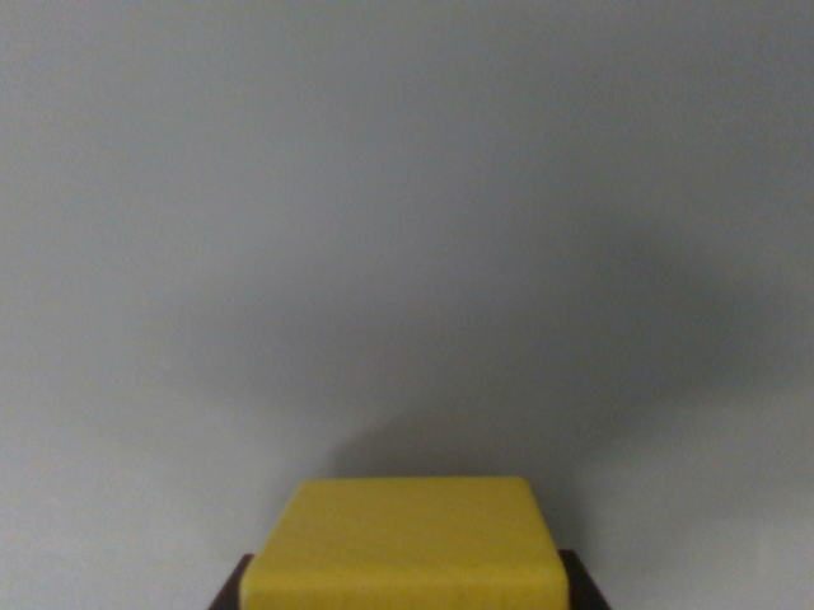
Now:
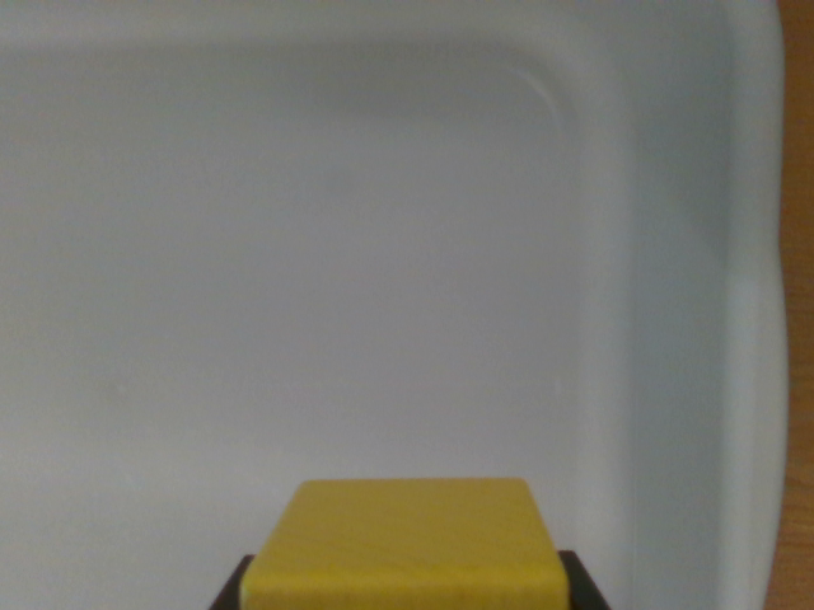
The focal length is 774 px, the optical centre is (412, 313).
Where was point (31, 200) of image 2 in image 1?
out of view
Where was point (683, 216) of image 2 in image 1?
out of view
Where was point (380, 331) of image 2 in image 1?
[288, 395]
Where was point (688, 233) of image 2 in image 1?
out of view
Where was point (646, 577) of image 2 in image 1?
out of view
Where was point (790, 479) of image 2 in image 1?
out of view
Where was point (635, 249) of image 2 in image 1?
out of view
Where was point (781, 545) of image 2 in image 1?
out of view
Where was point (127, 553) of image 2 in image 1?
out of view
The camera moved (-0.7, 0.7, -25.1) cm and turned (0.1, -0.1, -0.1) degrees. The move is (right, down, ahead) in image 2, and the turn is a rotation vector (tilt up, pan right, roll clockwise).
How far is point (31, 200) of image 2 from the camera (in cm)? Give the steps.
Match in image 1: out of view, so can't triangulate
Estimated depth ≈ 40.1 cm
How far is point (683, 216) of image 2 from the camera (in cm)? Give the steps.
Match in image 1: out of view, so can't triangulate
Estimated depth ≈ 37.0 cm
